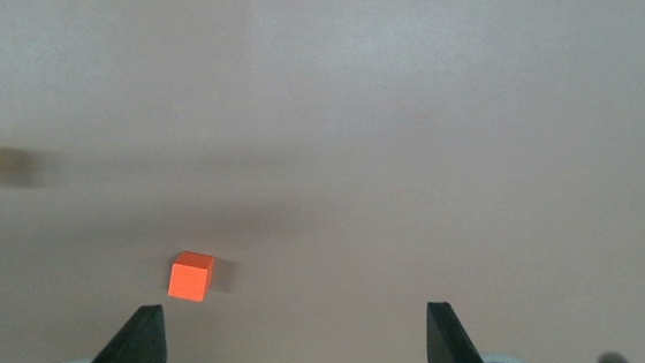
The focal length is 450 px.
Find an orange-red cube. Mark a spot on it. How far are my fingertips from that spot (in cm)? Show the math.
Where the fingertips would meet: at (295, 310), depth ≈ 16.4 cm
Orange-red cube: at (190, 279), depth ≈ 62.5 cm
Forward = object depth − fingertip depth = 62.5 − 16.4 = 46.1 cm
Right of the fingertips ≈ -17.8 cm
Down from the fingertips ≈ 12.5 cm
Straight-line distance = √(forward² + right² + down²) = √(46.1² + (-17.8)² + 12.5²) = 51.0 cm
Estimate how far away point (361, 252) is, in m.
0.676
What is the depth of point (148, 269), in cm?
67.3
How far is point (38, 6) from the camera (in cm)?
61.6
